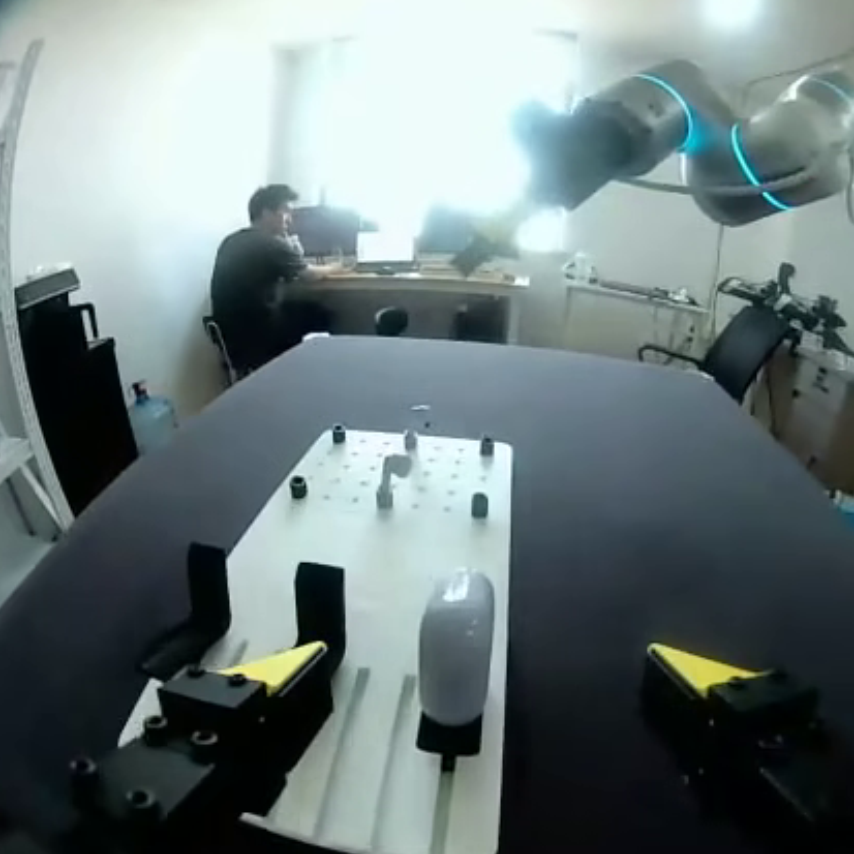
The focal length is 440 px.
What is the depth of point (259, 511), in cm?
25.9
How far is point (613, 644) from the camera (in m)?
0.194
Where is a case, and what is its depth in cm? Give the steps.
Position in the image: (460, 637)
Endpoints: (421, 645), (491, 650)
Span in pixels = √((491 - 421)² + (650 - 645)²) = 70 px
Actual span ≈ 2.1 cm
Depth = focal length × actual span / span in pixels = 440 × 2.1 / 70 = 13.2 cm
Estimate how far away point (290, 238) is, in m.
1.745
